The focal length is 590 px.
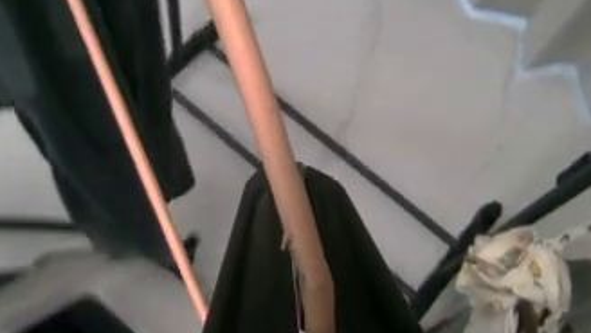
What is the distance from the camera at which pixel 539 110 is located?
1379 mm

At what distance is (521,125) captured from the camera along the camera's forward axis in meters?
1.36

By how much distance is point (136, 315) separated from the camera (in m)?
0.83

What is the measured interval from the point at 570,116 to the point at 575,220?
0.25 meters

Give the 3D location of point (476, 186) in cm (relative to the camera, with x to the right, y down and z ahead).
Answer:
(37.8, 4.4, 127.9)

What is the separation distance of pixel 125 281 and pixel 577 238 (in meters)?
0.62

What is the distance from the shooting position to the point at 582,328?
99.0 centimetres

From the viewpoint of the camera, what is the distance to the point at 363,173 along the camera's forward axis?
1.24m

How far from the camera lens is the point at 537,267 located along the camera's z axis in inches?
24.87

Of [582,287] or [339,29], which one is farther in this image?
[339,29]

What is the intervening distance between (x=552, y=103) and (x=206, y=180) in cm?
80.7

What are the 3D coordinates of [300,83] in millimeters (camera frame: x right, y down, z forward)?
(3, -184, 1324)

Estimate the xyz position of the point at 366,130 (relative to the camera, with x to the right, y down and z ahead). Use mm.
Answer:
(148, -77, 1298)

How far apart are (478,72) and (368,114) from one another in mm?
289

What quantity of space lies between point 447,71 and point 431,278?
50.2 cm

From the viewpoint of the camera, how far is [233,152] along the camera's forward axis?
122.8 cm

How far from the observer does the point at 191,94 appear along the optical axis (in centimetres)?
127.5

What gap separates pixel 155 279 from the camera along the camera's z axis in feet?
2.87

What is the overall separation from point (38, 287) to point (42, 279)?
0.01 metres
